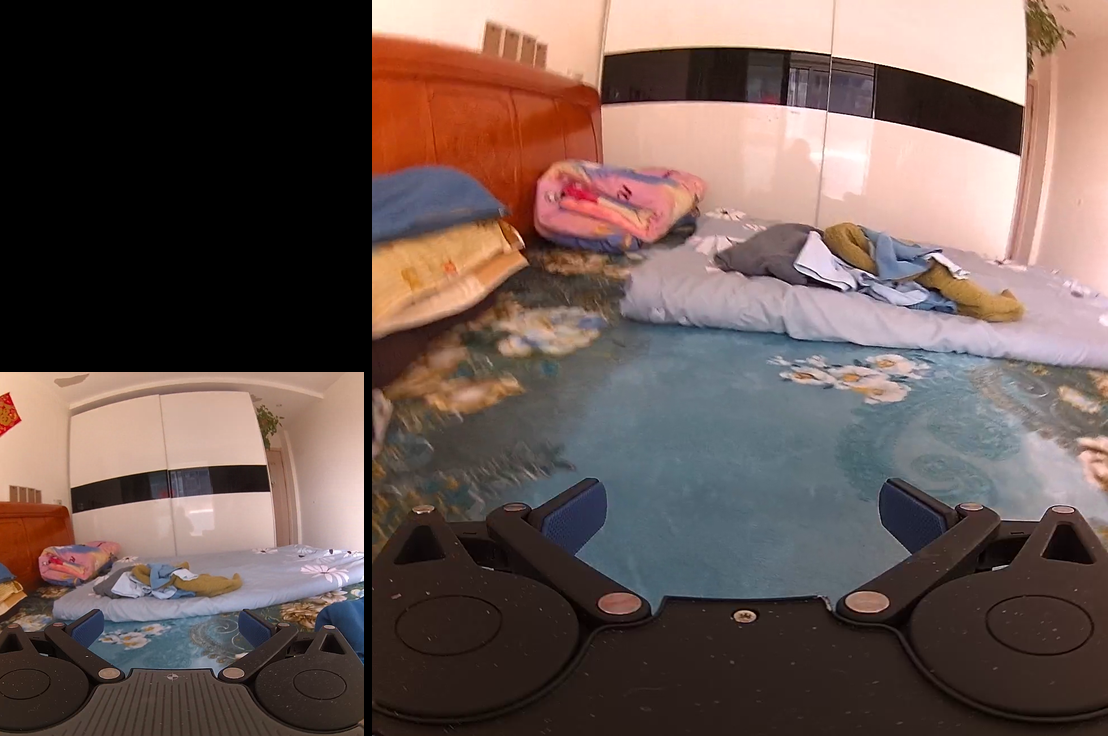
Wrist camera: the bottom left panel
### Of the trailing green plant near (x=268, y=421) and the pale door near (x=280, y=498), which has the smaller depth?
the trailing green plant

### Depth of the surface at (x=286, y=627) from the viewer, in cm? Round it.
8 cm

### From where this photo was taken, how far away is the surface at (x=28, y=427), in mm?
1228 mm

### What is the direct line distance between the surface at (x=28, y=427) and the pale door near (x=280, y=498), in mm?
3826 mm

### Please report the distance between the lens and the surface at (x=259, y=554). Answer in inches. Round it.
56 in

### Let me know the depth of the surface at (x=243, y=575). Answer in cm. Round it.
88 cm

